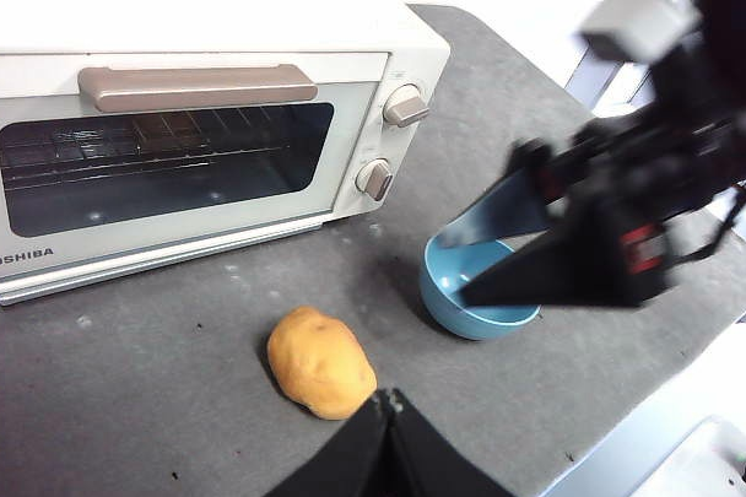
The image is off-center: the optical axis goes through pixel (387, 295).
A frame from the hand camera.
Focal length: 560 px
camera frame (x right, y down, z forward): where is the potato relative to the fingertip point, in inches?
(-1.9, 0.9, 10.9)

